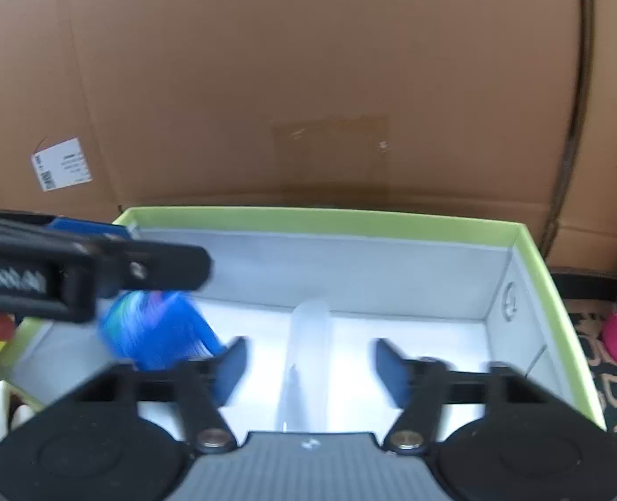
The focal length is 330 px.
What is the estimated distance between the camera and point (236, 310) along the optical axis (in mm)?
244

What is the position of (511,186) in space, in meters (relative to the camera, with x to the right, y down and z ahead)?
(0.137, -0.045, 0.188)

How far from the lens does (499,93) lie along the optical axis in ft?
0.508

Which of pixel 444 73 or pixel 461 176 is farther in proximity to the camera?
pixel 461 176

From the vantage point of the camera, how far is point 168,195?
0.226 metres

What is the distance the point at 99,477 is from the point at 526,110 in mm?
243

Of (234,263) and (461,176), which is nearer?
(461,176)

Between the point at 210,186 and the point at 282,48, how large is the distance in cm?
10.5

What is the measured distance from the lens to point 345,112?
17.9cm

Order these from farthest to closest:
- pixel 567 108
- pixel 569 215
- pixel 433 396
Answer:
pixel 569 215
pixel 567 108
pixel 433 396

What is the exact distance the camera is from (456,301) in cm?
21.4

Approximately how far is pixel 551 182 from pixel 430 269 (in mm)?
111

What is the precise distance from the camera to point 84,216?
0.249 m

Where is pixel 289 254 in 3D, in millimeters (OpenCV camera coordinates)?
(-12, 3, 215)

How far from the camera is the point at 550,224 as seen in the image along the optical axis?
19.4 cm

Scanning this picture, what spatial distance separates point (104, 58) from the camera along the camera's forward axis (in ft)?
0.542

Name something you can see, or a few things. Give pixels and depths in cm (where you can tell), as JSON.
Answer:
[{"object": "green-rimmed box", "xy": [537, 263], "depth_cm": 14.7}, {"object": "clear container", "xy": [308, 357]}, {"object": "blue packet", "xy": [162, 331]}]

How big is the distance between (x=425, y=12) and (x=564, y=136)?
0.395 ft
